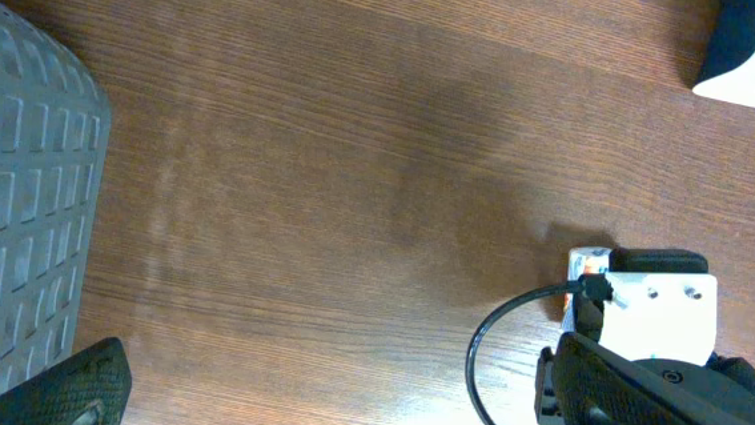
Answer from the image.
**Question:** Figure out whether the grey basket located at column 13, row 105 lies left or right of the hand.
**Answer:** Left.

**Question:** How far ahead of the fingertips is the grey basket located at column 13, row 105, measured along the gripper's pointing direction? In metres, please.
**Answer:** 0.131 metres.

